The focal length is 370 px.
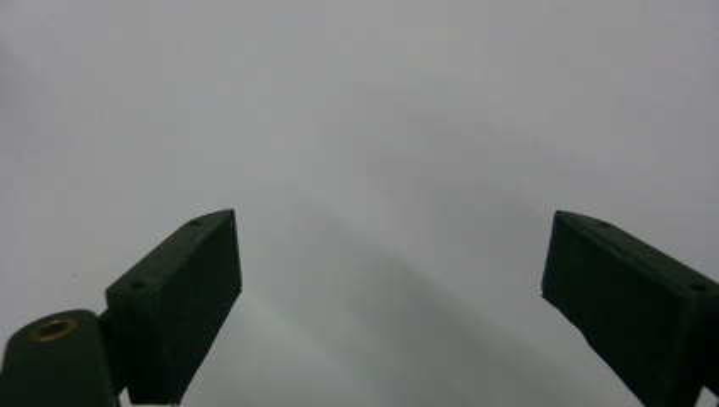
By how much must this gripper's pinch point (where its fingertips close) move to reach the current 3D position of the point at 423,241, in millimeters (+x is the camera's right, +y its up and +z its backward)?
(17, -9, -39)

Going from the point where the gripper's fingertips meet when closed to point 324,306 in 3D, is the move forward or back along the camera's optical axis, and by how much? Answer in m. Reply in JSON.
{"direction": "forward", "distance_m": 0.026}

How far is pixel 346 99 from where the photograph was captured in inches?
7.40

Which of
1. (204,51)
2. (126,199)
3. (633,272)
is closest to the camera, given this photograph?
(633,272)

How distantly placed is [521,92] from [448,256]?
10.4 centimetres

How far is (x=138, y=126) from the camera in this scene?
177 mm

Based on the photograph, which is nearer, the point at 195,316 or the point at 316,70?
the point at 195,316

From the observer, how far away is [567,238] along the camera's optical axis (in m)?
0.087

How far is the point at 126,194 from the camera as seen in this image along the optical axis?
0.522 feet

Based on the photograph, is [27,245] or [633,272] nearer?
[633,272]

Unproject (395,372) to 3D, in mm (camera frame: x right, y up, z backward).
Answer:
(13, -59, -127)

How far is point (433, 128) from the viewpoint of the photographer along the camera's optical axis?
0.180 m

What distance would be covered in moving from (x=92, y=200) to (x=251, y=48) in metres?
0.112

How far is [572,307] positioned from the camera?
3.41 inches

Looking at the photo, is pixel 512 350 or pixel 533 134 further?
pixel 533 134

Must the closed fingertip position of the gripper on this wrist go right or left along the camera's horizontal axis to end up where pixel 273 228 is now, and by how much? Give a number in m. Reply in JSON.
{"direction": "left", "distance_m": 0.044}

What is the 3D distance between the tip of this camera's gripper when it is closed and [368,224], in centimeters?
4.2

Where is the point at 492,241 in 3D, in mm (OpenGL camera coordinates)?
(55, -16, -152)

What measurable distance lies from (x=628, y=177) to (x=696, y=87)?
8.2cm

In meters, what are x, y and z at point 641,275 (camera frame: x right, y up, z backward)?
(0.052, -0.013, -0.067)

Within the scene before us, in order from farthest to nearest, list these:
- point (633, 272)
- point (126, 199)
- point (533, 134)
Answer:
point (533, 134) → point (126, 199) → point (633, 272)

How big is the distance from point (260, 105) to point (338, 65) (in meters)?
0.049

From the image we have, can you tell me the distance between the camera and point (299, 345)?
13.1 cm

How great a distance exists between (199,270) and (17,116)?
17.8 centimetres

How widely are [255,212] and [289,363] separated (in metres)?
0.062

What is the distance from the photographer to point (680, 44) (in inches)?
8.40

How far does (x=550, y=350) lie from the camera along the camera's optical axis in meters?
0.132
